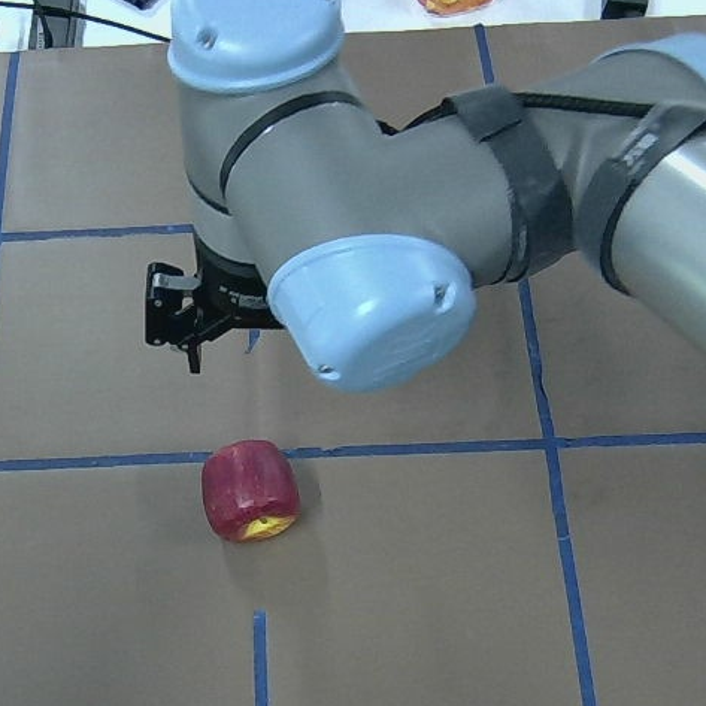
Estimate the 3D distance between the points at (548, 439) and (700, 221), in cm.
51.0
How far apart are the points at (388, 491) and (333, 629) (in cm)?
12.7
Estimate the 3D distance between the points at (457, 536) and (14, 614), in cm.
36.3
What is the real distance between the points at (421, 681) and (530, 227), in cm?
44.7
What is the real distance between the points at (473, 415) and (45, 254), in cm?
42.4
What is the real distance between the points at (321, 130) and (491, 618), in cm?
48.6
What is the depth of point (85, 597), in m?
0.839
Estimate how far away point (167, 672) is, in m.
0.806
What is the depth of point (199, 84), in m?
0.465
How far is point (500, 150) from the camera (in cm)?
42.9
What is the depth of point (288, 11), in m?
0.437
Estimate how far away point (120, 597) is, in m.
0.837
